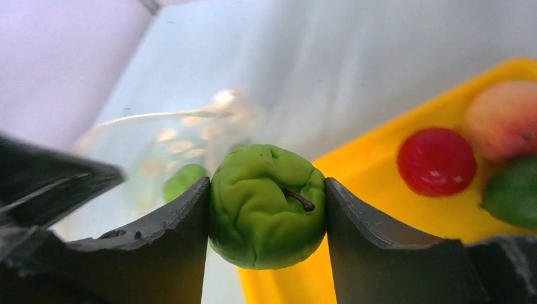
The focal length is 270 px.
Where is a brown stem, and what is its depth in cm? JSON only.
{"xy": [307, 204], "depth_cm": 12.1}
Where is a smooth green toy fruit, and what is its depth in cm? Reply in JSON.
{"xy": [516, 193], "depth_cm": 24.0}
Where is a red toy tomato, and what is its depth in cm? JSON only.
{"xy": [437, 161], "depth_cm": 25.7}
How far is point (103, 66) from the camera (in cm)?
68.6
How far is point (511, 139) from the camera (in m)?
0.250
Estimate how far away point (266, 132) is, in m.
0.437
